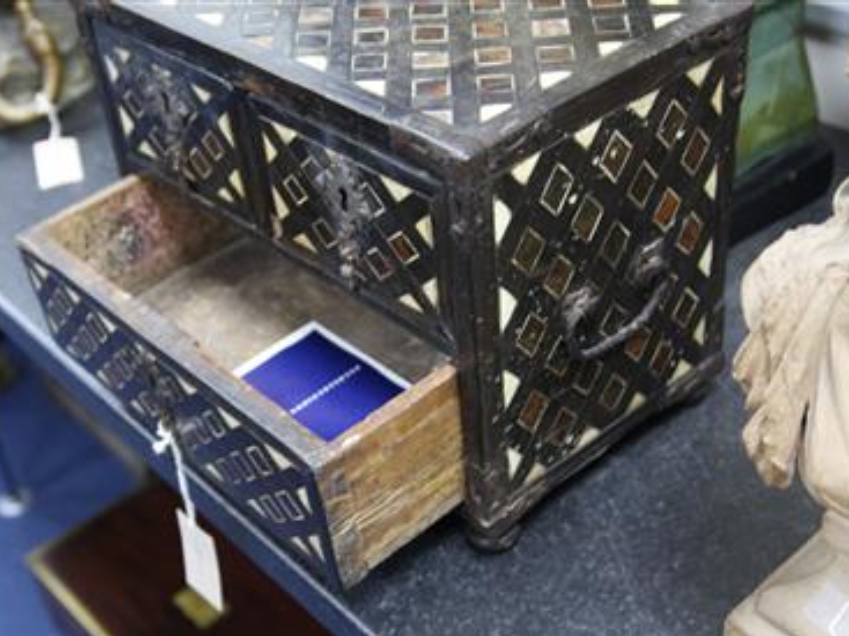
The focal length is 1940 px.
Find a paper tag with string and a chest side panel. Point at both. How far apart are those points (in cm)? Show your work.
Paper tag with string: at (193, 535), depth ≈ 122.5 cm
Chest side panel: at (609, 267), depth ≈ 113.1 cm
Offset in the image plane ≈ 29.8 cm
Depth offset = 122.5 - 113.1 = 9.4 cm
Total distance = √(offset in the image plane² + depth offset²) = √(29.8² + 9.4²) = 31.2 cm
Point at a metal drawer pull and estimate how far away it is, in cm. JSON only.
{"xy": [345, 209], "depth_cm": 112.1}
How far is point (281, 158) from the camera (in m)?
1.15
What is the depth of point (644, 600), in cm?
113.9
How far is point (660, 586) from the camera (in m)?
1.15
